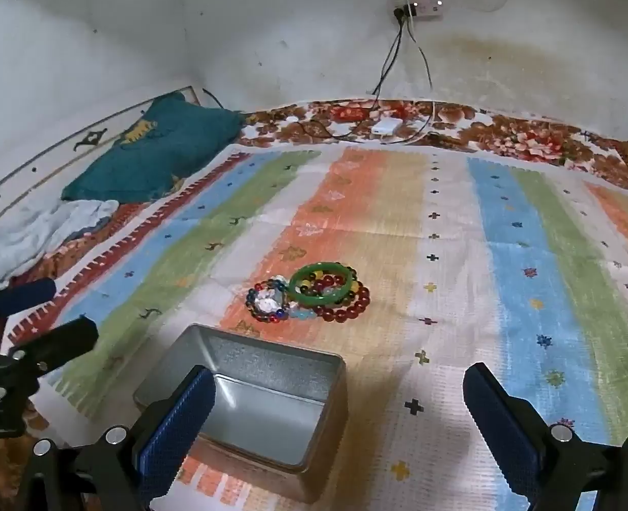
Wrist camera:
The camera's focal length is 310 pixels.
> farther from camera: the point at 281,116 than the point at 168,270?
yes
> Of the point at 302,484 and the point at 294,30, which sits deeper in the scene?
point at 294,30
> Let me know the depth of the point at 268,268. Report lengths in cm.
42.6
> Depth reading at the point at 509,501? Report lengths in cm.
14.1
> Estimate the distance that separates the point at 294,30 and the point at 519,82. Report lengths in cm.
84.6
> What's the depth of the point at 519,82 in this frame? Report lengths in cm.
79.7
> Q: distance between the point at 168,270 and the point at 281,116? Report lengths in cm.
86.6
